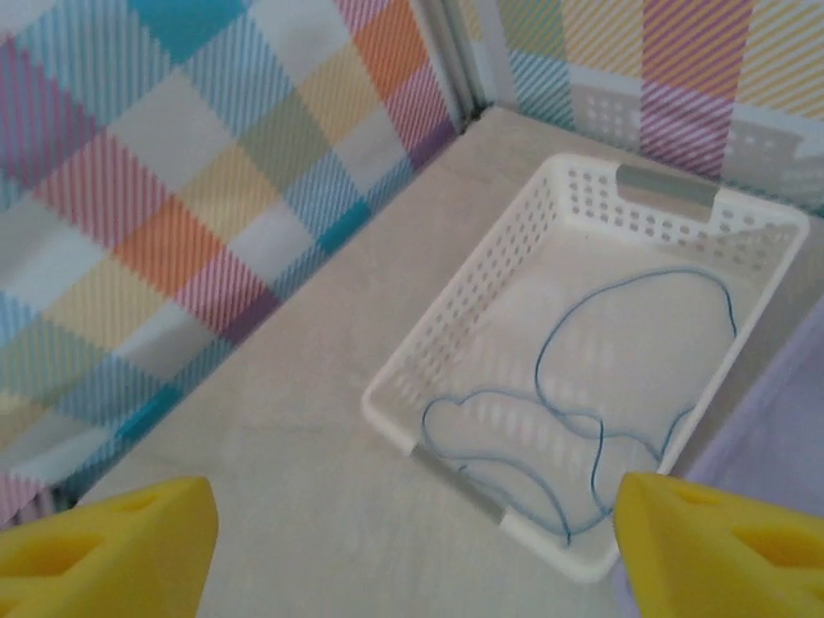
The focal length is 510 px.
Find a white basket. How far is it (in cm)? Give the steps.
Pixel: (648, 350)
Opposite edges: (466, 262), (706, 407)
Size in pixels = sqrt((706 - 466)**2 + (407 - 262)**2) = 280 px
Real size ~ 21.1 cm
Distance = focal length * real size / size in pixels = 510 * 21.1 / 280 = 38.4 cm
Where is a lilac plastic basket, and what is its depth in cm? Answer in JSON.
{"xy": [765, 456], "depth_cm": 35.1}
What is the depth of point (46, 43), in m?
0.399
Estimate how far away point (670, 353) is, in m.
0.410
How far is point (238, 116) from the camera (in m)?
0.525
